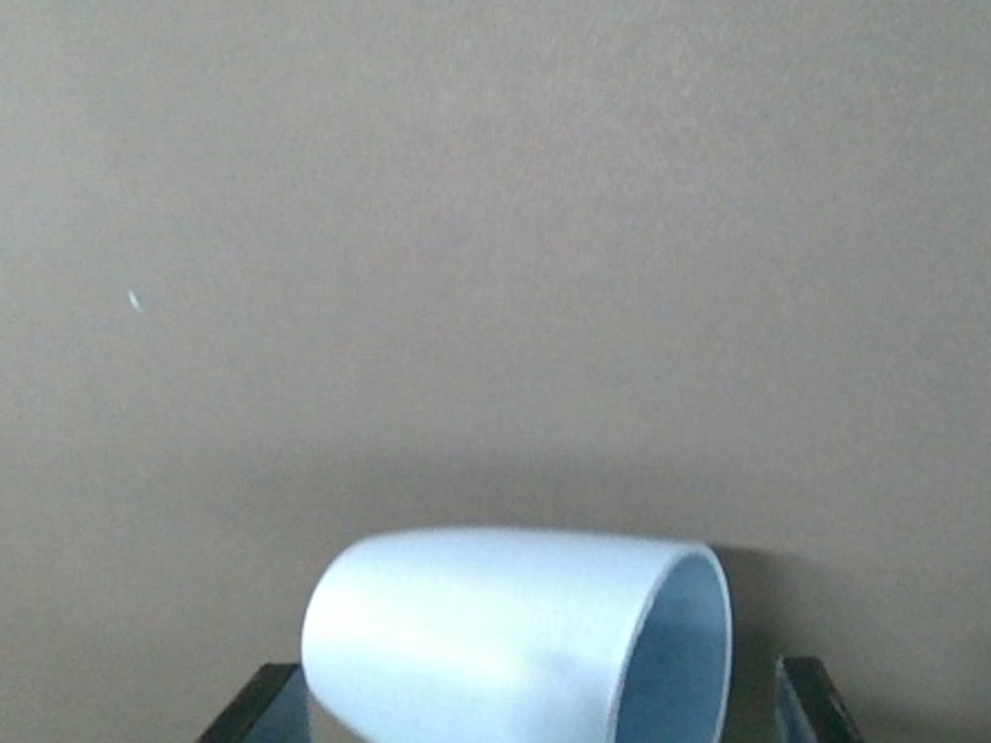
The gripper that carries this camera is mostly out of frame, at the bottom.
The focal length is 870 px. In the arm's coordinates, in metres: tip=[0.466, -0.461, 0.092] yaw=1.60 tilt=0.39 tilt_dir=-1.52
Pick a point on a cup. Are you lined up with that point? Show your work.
Cup: pixel (544, 670)
Where the gripper would land: (604, 664)
Offset right in the picture ≈ -0.015 m
Offset up in the picture ≈ -0.004 m
Picture right, in the arm's axes = (cos(yaw), sin(yaw)) = (cos(1.60), sin(1.60)) = (-0.029, 1.000)
Picture up, in the arm's axes = (-sin(yaw), cos(yaw)) = (-1.000, -0.029)
Move = offset right × picture right + offset up × picture up = -0.015 × (-0.029, 1.000) + (-0.004) × (-1.000, -0.029) = (0.004, -0.015) m
Goal = tip + move = (0.466, -0.461) + (0.004, -0.015) = (0.470, -0.476) m
Length of the move = √(0.004² + (-0.015)²) = 0.016 m
Lined up (within 0.02 m)? 0.016 < 0.02, so yes
